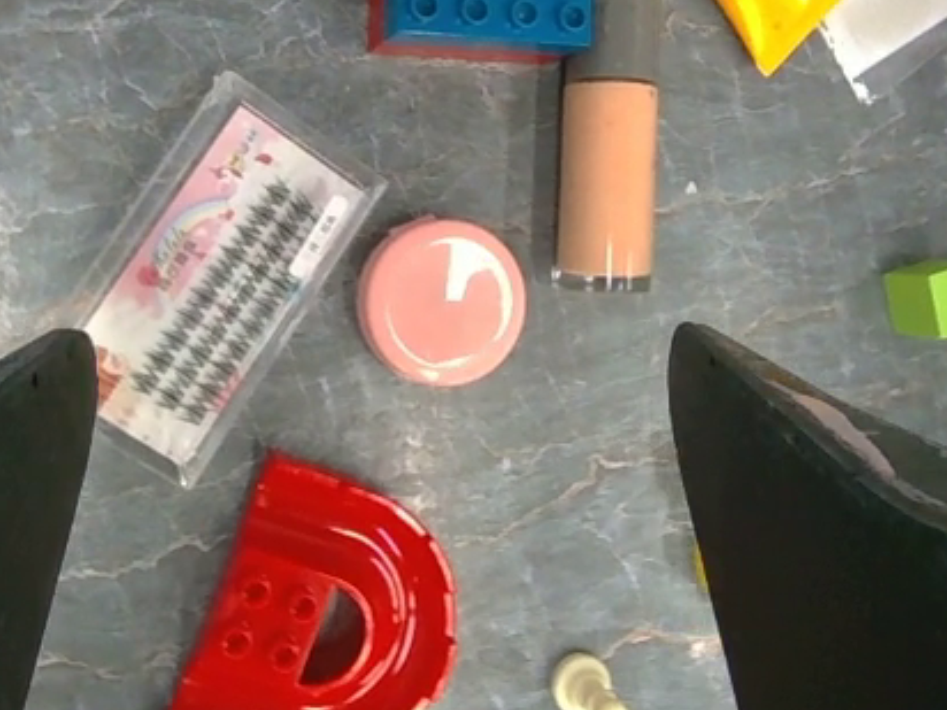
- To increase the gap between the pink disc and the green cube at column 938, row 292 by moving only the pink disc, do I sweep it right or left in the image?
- Left
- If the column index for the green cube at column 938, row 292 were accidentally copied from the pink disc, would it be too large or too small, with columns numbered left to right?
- Too small
